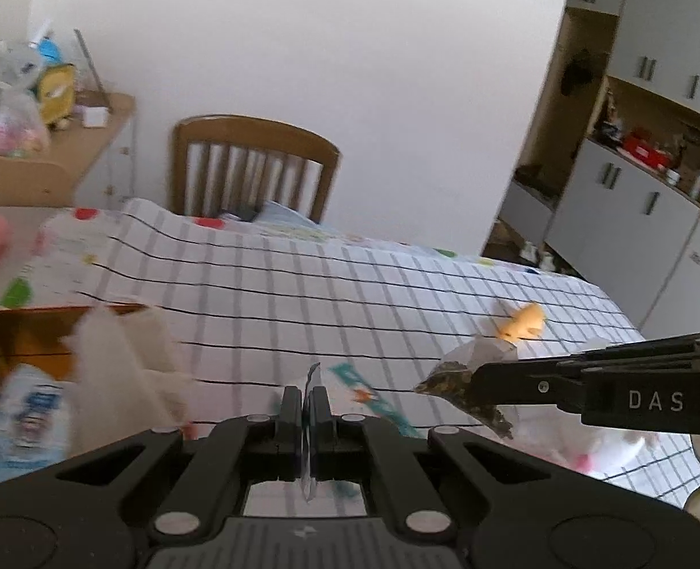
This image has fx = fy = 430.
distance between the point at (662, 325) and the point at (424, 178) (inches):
63
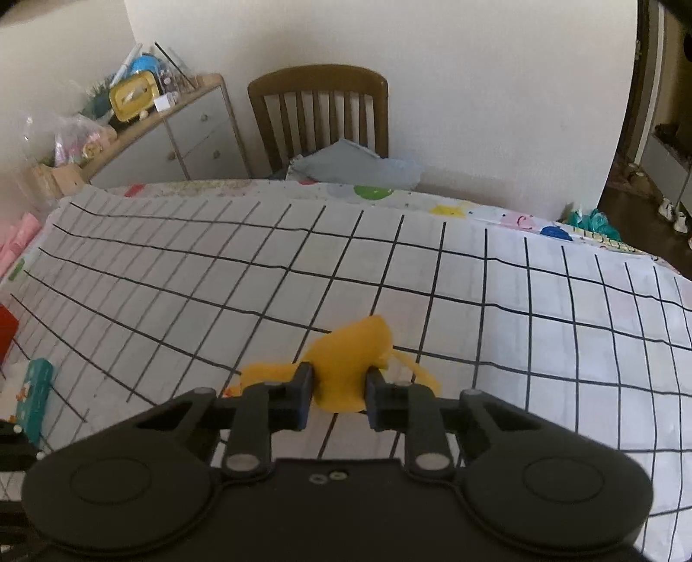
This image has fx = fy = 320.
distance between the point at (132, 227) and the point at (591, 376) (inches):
20
